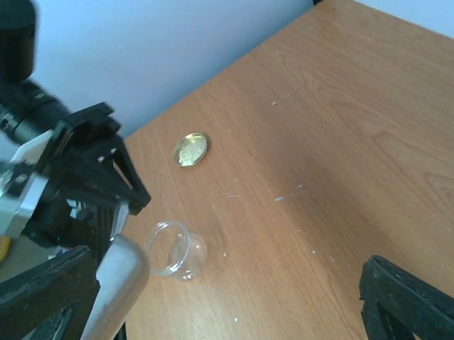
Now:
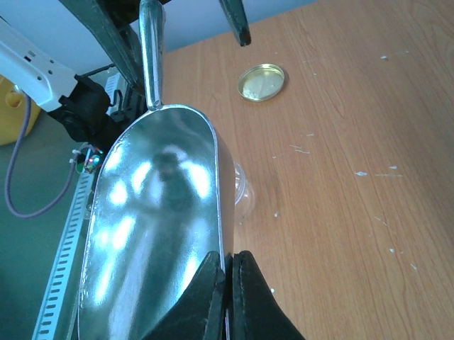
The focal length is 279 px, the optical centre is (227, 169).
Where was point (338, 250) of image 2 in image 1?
[276, 266]
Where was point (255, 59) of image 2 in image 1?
[182, 132]
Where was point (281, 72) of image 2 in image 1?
[203, 137]
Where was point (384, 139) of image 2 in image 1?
[289, 166]
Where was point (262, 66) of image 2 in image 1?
[188, 136]
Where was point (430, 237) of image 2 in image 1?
[337, 231]
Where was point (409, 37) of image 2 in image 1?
[287, 83]
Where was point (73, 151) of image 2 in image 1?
[49, 257]
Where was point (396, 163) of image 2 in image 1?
[301, 182]
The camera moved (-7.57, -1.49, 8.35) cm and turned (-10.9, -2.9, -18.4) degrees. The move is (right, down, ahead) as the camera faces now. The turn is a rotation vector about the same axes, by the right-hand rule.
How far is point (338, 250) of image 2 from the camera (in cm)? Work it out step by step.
Match in image 1: (276, 266)
Lens distortion: small
Without the rotation = (276, 266) rotated by (10.9, 2.9, 18.4) degrees = (264, 223)
Shift in x = 264 - 338 = -74 px
Pixels from centre = 264 - 227 = 37 px
Depth = (focal length × move right - pixels from centre × move ahead) / shift = (279 × (-7.57) - 37 × 8.35) / (-74) = (-2112.03 - 308.95) / (-74) = -2420.98 / (-74) = 32.7 cm
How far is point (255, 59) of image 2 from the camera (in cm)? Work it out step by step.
Match in image 1: (182, 132)
Lens distortion: small
Without the rotation = (182, 132) rotated by (10.9, 2.9, 18.4) degrees = (218, 66)
Shift in x = 218 - 255 = -37 px
Pixels from centre = 218 - 227 = -9 px
Depth = (focal length × move right - pixels from centre × move ahead) / shift = (279 × (-7.57) - (-9) × 8.35) / (-37) = (-2112.03 - (-75.15)) / (-37) = -2036.88 / (-37) = 55.1 cm
